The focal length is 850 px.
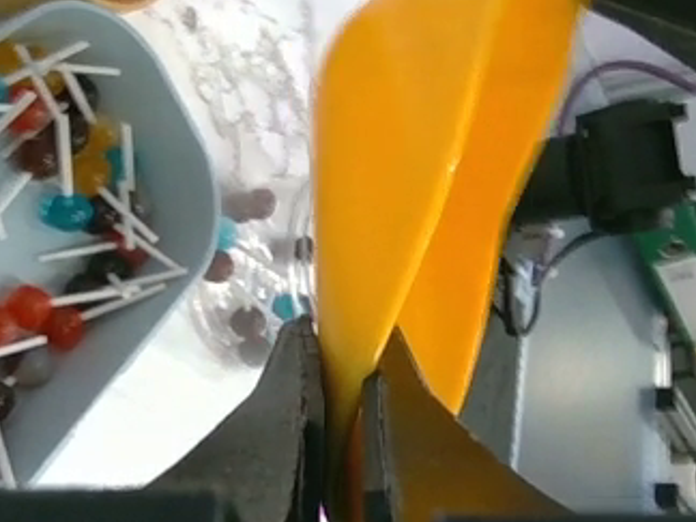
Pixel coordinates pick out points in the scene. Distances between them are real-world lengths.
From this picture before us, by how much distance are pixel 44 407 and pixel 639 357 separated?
2.652ft

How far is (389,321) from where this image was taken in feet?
0.384

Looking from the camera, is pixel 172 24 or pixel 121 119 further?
pixel 172 24

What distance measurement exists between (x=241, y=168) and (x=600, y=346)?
545 mm

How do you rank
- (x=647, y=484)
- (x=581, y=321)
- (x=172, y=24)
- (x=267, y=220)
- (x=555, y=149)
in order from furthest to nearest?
(x=647, y=484) > (x=581, y=321) > (x=555, y=149) > (x=267, y=220) > (x=172, y=24)

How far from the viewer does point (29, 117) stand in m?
0.271

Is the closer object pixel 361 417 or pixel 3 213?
pixel 361 417

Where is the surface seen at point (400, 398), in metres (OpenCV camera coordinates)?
(0.006, 0.016, 0.102)

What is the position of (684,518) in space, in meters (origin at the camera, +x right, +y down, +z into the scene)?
(0.013, 0.010, 0.034)

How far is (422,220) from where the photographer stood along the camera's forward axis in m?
0.122

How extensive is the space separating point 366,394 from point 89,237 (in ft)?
0.702

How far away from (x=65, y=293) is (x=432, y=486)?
22.9 cm

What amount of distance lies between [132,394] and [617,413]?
647mm

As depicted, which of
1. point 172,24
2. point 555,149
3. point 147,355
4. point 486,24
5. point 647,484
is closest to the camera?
point 486,24

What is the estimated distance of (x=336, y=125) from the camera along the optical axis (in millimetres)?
136

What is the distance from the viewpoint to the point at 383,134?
0.132 m

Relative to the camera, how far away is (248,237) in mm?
373

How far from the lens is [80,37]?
26.9 centimetres

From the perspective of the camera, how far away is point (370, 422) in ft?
0.310

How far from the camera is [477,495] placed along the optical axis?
7.5 centimetres

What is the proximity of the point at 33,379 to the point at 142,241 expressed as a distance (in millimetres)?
60

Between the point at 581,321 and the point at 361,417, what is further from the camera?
the point at 581,321

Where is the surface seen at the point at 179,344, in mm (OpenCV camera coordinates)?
(-68, 33, 340)
